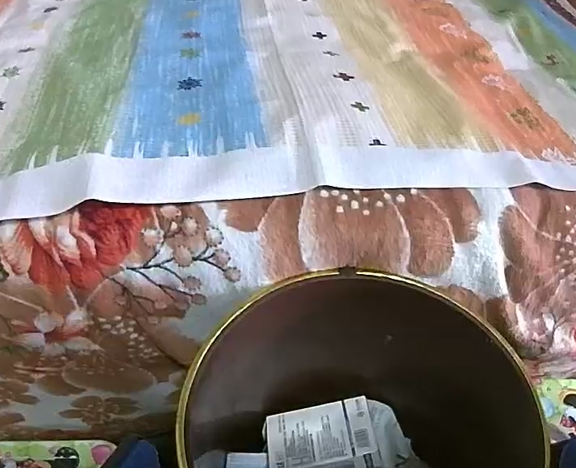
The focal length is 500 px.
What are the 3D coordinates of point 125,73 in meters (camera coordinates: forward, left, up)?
(0.439, 0.156, 0.154)

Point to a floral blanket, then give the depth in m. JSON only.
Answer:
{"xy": [432, 248], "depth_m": 0.361}

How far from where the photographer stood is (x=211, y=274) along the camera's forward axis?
1.115 feet

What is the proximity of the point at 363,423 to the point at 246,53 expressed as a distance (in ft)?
1.23

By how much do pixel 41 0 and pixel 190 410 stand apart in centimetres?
61.0

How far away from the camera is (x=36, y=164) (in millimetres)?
338

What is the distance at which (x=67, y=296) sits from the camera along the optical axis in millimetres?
328

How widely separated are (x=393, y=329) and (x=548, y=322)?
0.17 m

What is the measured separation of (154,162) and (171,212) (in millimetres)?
45

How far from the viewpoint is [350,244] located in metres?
0.35

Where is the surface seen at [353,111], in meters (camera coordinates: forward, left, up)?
(0.408, -0.053, 0.104)

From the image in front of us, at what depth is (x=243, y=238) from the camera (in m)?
0.34

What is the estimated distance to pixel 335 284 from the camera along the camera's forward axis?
1.187 feet

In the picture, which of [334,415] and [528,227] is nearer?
[528,227]

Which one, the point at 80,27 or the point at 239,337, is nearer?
the point at 239,337

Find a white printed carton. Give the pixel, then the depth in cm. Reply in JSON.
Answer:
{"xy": [323, 440], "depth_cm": 41.6}

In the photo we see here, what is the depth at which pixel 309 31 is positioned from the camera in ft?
1.77

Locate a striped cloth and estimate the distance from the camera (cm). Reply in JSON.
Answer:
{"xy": [222, 46], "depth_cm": 49.1}

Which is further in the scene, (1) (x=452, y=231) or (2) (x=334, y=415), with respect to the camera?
(2) (x=334, y=415)

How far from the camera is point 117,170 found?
33.6 centimetres
